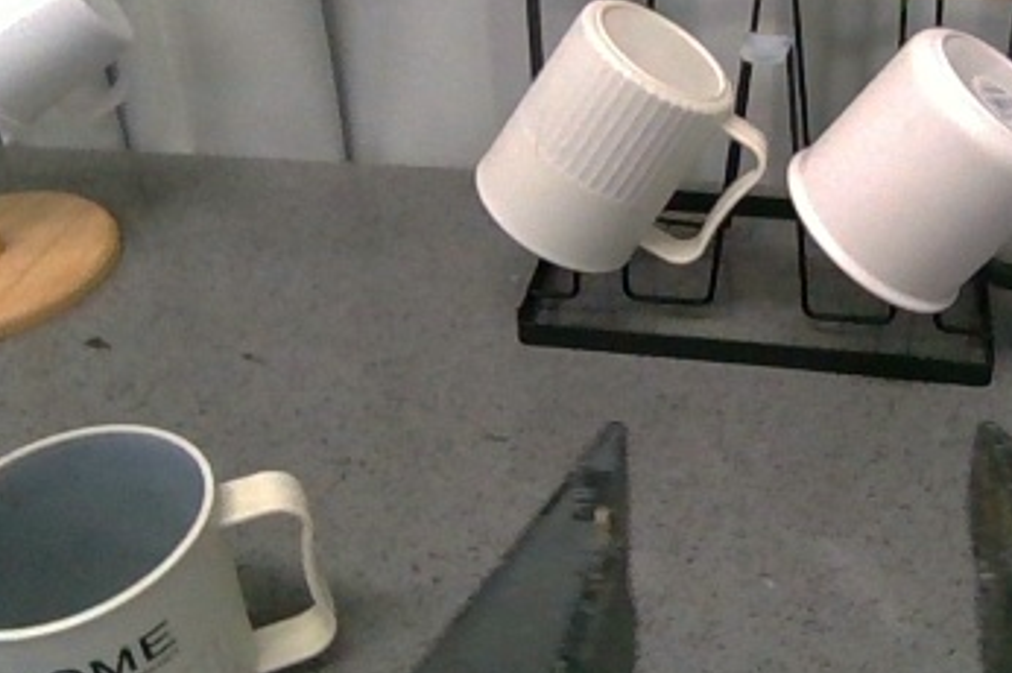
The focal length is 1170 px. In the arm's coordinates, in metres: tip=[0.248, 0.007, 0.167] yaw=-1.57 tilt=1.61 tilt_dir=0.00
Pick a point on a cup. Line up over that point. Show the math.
Cup: pixel (86, 618)
Spot straight below the gripper: below the image
Gap right in the image ~ -0.170 m
Gap up in the image ~ 0.140 m
Image right, in the arm's axes = (cos(yaw), sin(yaw)) = (cos(-1.57), sin(-1.57)) = (0.001, -1.000)
Image up, in the arm's axes = (-sin(yaw), cos(yaw)) = (1.000, 0.001)
Move = gap right * image right + gap up * image up = -0.170 * (0.001, -1.000) + 0.140 * (1.000, 0.001) = (0.140, 0.170) m
Target = tip + move = (0.248, 0.007) + (0.140, 0.170) = (0.388, 0.177) m
Length of the move = sqrt(0.140**2 + 0.170**2) = 0.220 m
Lined up to begin with (within 0.02 m)? 0.220 >= 0.02, so no
